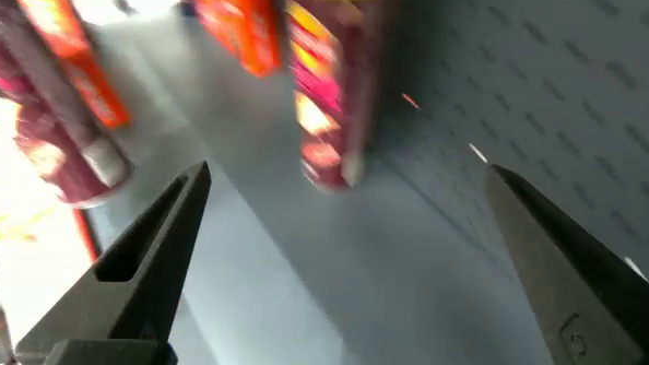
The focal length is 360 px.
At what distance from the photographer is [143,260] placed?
80mm

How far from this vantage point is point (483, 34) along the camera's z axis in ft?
0.750

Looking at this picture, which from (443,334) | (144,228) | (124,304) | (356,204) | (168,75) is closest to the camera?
(124,304)

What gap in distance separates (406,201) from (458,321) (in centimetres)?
12.3

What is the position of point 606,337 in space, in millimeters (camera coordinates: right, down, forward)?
(55, 30, 69)

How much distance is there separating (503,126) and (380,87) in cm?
12.6

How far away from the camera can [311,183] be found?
0.383 m

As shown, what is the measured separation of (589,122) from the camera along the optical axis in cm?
20.5

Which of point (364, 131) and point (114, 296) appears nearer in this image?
point (114, 296)

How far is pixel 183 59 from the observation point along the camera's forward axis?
518 millimetres

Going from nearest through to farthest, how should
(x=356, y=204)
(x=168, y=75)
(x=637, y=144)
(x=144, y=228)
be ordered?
(x=144, y=228)
(x=637, y=144)
(x=356, y=204)
(x=168, y=75)

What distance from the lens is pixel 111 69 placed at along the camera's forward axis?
0.507m

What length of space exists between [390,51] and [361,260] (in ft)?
0.616

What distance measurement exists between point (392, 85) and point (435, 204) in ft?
0.414

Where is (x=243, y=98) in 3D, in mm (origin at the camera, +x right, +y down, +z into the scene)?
(-106, -109, 467)

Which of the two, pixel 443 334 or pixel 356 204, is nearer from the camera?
pixel 443 334

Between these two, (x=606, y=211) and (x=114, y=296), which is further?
(x=606, y=211)

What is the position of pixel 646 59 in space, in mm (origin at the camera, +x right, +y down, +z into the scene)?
(153, -59, 169)

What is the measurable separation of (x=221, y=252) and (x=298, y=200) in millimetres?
92

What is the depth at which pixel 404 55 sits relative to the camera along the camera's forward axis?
295mm

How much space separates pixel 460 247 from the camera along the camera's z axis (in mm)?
338

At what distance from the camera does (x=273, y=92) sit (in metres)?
0.472
